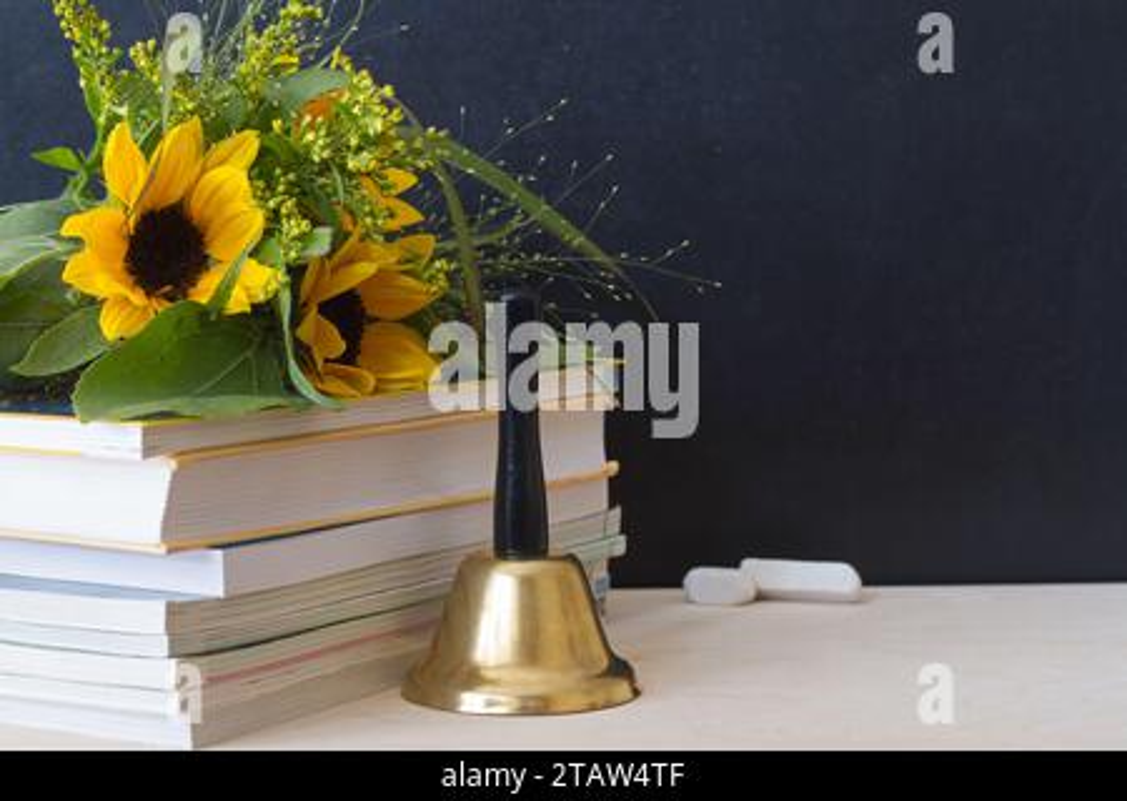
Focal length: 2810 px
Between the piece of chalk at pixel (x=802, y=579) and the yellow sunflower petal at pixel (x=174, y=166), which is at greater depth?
The piece of chalk.
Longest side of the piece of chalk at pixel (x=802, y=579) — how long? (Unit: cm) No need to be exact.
About 5 centimeters.
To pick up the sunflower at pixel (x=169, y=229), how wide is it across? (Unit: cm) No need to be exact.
About 8 centimeters.
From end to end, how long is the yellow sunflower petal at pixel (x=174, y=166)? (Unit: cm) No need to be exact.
About 4 centimeters.
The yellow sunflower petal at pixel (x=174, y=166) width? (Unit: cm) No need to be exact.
About 2 centimeters.
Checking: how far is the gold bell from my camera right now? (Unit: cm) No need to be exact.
About 97 centimeters.
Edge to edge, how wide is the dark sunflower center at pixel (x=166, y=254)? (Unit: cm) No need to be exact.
About 3 centimeters.
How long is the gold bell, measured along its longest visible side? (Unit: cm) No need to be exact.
About 15 centimeters.
